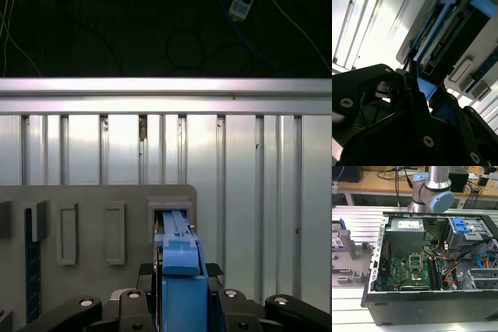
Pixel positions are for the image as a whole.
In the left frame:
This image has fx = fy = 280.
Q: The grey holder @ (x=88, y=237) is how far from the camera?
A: About 27.1 cm.
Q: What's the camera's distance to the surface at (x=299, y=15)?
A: About 112.4 cm.
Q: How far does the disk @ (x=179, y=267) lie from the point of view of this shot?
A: About 12.6 cm.
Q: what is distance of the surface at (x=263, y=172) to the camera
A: About 28.7 cm.
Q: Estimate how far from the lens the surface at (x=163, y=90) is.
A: About 28.2 cm.
